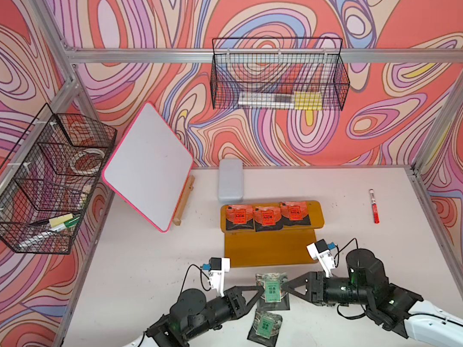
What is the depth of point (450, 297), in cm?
90.9
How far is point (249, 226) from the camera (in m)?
0.89
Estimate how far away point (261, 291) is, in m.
0.75
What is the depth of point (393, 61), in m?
0.95
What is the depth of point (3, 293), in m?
0.71
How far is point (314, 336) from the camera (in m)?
0.84
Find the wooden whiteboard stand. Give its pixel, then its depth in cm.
(182, 206), 105.0 cm
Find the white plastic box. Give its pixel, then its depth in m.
(230, 175), 1.183 m
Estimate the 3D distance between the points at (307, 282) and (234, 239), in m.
0.37
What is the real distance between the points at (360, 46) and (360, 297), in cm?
71.0
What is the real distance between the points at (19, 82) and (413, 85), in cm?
111.0
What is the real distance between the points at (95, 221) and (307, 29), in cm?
92.8
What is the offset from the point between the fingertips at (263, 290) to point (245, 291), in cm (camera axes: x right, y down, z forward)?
-4.3, -0.6, -2.8
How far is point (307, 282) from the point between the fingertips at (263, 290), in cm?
11.5
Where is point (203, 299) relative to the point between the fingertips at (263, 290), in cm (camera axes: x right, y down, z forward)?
-12.2, -2.2, -13.7
